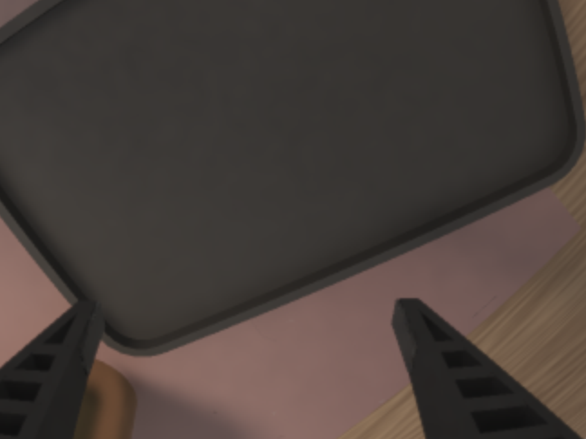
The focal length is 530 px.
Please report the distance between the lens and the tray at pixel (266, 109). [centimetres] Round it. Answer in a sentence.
The tray at pixel (266, 109) has a depth from the camera of 21 cm.
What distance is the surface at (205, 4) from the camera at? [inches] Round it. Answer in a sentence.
The surface at (205, 4) appears at a camera distance of 7 in.
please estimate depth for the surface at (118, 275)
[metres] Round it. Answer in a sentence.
The surface at (118, 275) has a depth from the camera of 0.24 m.
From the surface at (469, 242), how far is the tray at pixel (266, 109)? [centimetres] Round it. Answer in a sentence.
The actual distance between the surface at (469, 242) and the tray at pixel (266, 109) is close to 12 cm.
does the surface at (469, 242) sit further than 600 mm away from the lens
no
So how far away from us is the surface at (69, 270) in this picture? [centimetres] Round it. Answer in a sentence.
The camera is separated from the surface at (69, 270) by 24 cm.
